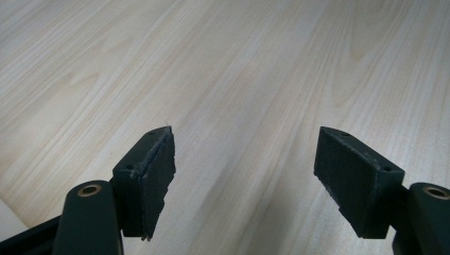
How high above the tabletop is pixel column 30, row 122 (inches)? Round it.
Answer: 0
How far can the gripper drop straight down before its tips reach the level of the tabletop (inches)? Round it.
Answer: 1
